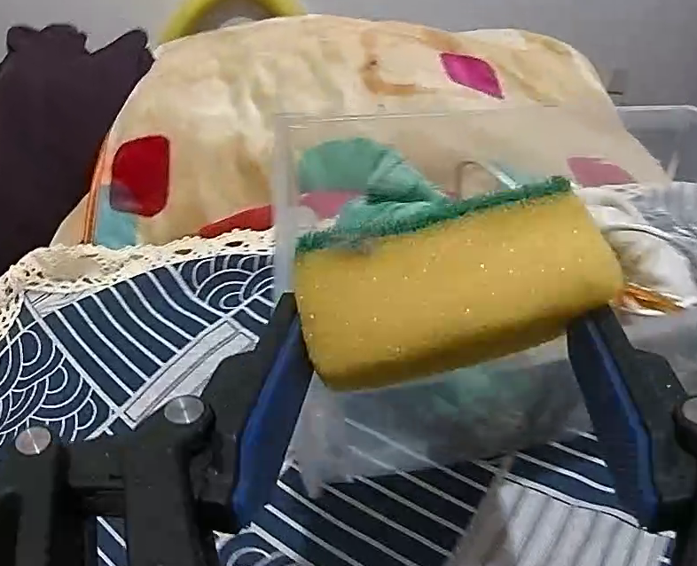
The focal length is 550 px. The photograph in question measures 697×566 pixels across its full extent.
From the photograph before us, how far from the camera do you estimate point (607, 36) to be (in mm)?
1522

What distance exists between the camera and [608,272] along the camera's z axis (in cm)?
10.1

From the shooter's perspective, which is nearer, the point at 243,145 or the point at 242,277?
the point at 242,277

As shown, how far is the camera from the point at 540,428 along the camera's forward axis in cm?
19.4

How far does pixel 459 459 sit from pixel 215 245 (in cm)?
18.3

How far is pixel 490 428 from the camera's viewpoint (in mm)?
187

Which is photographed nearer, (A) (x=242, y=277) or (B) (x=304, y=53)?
(A) (x=242, y=277)

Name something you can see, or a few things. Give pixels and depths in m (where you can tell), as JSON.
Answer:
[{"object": "yellow sponge", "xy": [456, 284], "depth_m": 0.109}, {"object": "green knit cloth", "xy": [374, 176]}]

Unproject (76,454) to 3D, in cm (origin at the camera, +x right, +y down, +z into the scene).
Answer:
(-4.6, 3.0, 8.0)

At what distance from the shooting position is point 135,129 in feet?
1.86

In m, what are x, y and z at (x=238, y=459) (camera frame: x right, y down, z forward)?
(-0.017, 0.027, 0.080)

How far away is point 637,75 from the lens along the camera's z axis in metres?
1.64

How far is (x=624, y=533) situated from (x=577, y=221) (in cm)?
14.4

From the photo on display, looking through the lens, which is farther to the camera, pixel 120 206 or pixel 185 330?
pixel 120 206

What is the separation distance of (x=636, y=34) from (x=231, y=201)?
164.9 centimetres

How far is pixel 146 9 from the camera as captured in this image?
4.198 feet

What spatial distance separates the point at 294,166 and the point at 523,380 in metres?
0.14

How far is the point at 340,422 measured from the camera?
6.47 inches
